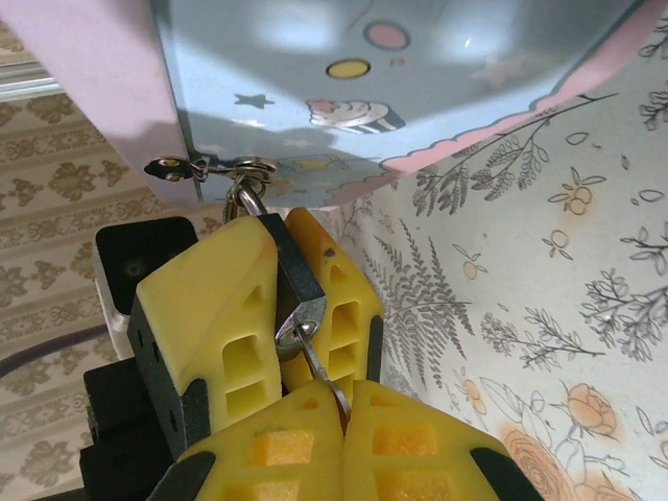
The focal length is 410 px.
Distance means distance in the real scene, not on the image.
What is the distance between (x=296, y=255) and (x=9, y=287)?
2.427ft

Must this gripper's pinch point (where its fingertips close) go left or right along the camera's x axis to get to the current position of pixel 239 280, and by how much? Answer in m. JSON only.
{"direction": "left", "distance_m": 0.023}

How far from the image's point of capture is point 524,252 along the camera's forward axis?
0.138m

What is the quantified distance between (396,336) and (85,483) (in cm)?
19.6

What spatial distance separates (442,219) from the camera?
181mm

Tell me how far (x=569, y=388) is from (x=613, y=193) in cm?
7.1

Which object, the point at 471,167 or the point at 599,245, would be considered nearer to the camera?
the point at 599,245

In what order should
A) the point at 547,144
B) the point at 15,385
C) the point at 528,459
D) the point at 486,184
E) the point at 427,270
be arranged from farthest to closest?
the point at 15,385 > the point at 427,270 > the point at 528,459 > the point at 486,184 > the point at 547,144

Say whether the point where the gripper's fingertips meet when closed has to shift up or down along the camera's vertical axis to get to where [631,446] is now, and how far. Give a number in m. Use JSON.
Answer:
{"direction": "down", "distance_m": 0.022}

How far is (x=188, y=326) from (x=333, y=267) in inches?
1.46

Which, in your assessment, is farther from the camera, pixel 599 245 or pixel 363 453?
pixel 599 245

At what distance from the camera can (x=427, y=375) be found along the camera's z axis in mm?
246

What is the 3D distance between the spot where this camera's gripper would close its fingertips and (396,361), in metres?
0.207

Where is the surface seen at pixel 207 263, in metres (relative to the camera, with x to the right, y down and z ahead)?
(-0.031, 0.003, 0.096)

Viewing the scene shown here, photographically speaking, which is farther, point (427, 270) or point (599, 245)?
point (427, 270)

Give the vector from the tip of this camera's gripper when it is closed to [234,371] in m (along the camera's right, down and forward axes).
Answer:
(-0.025, -0.008, 0.001)

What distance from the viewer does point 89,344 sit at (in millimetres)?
649

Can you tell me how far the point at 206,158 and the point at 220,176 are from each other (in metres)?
0.015

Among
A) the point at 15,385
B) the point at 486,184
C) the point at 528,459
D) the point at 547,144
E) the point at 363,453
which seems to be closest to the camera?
the point at 363,453

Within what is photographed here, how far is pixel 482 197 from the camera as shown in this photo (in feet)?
0.495

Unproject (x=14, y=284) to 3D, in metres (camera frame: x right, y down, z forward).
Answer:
(-0.510, 0.054, 0.636)

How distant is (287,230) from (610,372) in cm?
10.3

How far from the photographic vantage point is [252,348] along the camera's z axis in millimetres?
96

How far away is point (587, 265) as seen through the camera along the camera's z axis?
11.6 centimetres

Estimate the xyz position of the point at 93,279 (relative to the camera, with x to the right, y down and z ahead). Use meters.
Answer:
(-0.401, 0.048, 0.664)

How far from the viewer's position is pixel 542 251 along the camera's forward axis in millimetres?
130

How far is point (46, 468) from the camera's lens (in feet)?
2.003
